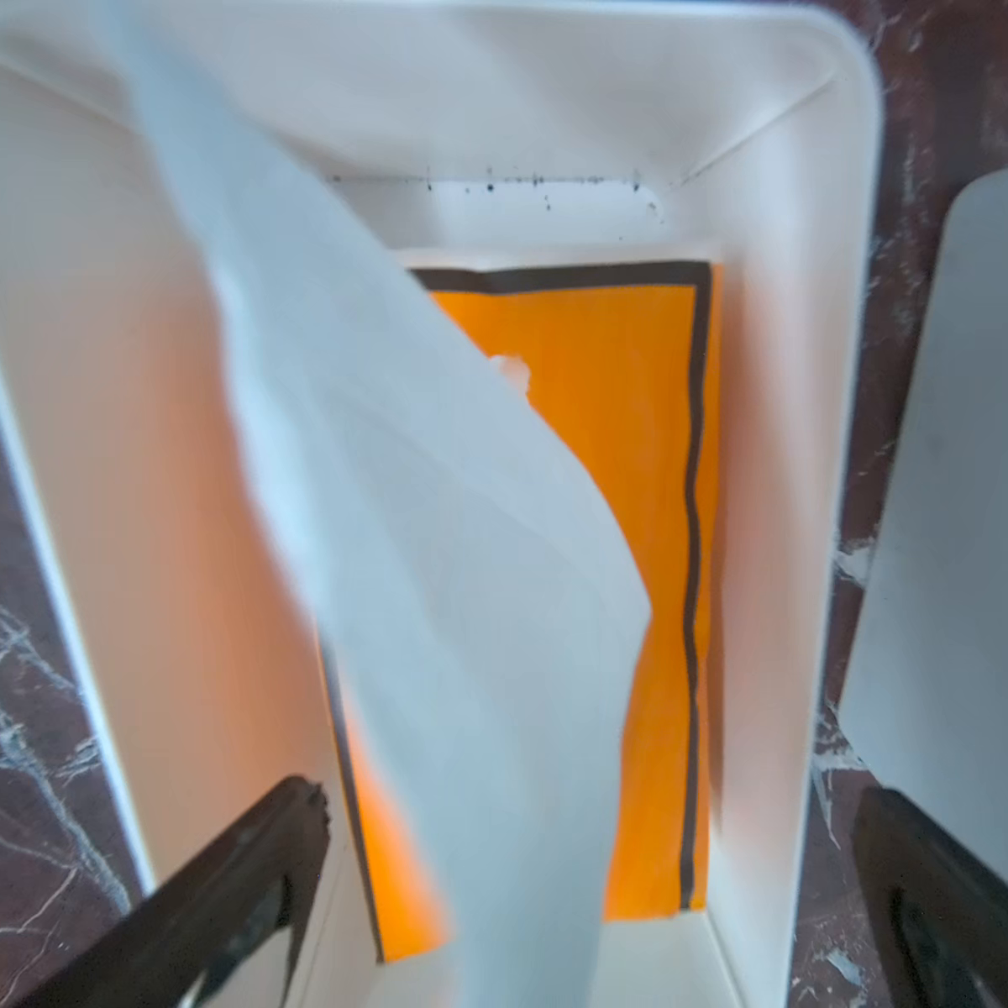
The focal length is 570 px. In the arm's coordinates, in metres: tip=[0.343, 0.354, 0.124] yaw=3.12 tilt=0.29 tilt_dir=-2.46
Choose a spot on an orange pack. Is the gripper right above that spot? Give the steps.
Orange pack: pixel (607, 338)
Spot straight below the gripper: (518, 561)
Offset right in the image ≈ 0.010 m
Offset up in the image ≈ 0.072 m
Image right, in the arm's axes = (cos(yaw), sin(yaw)) = (cos(3.12), sin(3.12)) = (-1.000, 0.022)
Image up, in the arm's axes = (-sin(yaw), cos(yaw)) = (-0.022, -1.000)
Move = offset right × image right + offset up × image up = 0.010 × (-1.000, 0.022) + 0.072 × (-0.022, -1.000) = (-0.012, -0.072) m
New position = tip + move = (0.343, 0.354) + (-0.012, -0.072) = (0.331, 0.282) m
Length of the move = √((-0.012)² + (-0.072)²) = 0.073 m
Lined up (within 0.02 m)? 0.073 ≥ 0.02, so no
